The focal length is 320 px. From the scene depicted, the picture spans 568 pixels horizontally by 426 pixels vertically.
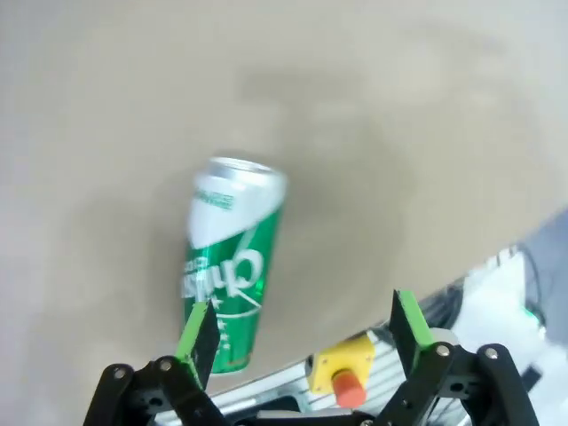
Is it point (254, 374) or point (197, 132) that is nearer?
point (197, 132)

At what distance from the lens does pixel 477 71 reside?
205mm

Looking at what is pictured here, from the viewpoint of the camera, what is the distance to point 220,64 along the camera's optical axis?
18.3cm

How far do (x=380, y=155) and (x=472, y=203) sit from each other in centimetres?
9.7

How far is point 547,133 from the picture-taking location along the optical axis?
9.02 inches

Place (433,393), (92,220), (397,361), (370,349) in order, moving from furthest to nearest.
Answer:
(397,361), (370,349), (92,220), (433,393)

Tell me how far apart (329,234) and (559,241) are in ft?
1.75

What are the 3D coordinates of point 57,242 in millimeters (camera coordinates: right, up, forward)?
(-170, -18, 196)

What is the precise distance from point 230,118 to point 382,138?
10.4cm

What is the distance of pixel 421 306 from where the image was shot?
0.41 m

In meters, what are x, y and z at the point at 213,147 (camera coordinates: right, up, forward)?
(-0.046, 0.045, 0.197)

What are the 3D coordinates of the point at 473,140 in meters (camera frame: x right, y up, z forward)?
(0.149, 0.062, 0.220)

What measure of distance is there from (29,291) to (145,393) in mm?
198

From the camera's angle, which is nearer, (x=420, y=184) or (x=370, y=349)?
(x=420, y=184)

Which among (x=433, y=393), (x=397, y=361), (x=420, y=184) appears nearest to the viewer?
(x=433, y=393)

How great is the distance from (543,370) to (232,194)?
385 mm

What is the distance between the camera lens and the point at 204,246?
0.17 metres

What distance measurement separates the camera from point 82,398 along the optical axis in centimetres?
23.6

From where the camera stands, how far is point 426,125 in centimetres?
21.2

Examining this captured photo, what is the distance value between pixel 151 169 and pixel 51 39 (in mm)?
129

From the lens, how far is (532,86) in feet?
0.70

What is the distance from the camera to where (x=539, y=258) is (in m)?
0.43
